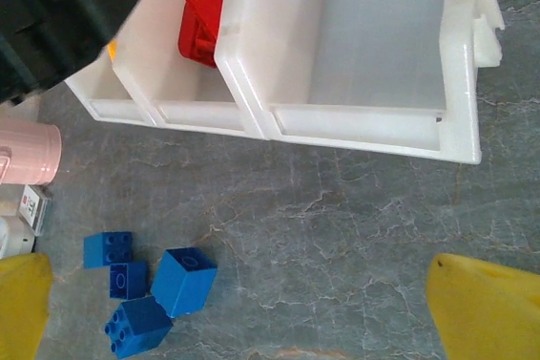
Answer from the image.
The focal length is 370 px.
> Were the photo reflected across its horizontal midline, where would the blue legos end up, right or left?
Left.
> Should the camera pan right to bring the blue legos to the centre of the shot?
No.
